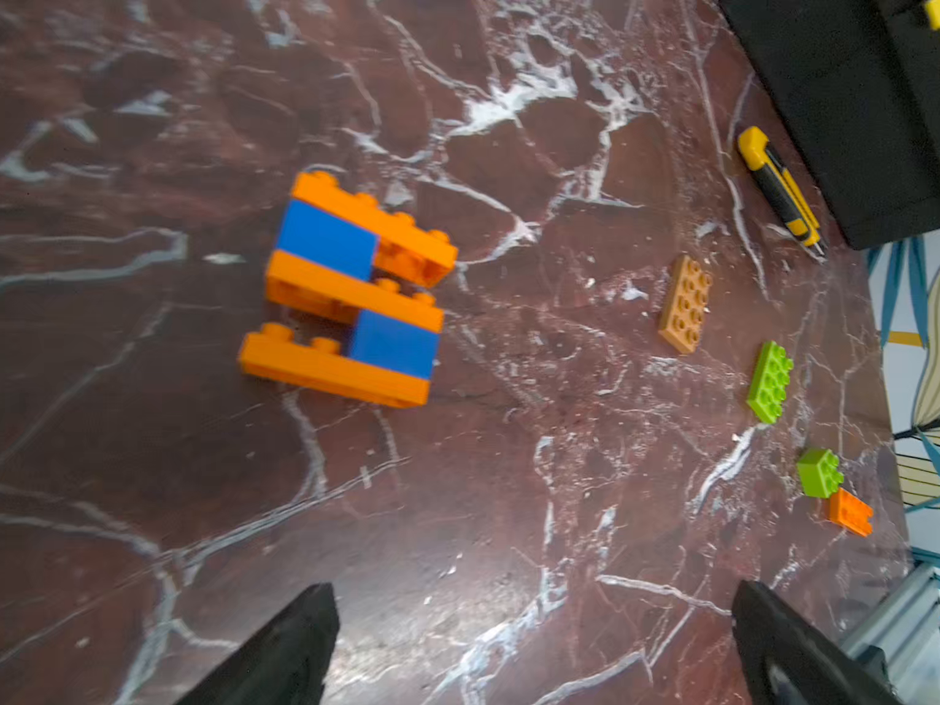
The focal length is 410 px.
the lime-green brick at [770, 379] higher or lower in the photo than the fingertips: Higher
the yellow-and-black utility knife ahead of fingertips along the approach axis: 36.3 centimeters
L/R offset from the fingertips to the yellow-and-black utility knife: Right by 21.0 centimeters
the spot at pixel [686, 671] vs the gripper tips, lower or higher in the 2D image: Lower
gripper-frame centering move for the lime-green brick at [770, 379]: Right by 20.4 centimeters, down by 8.0 centimeters
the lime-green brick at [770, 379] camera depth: 35.3 centimeters
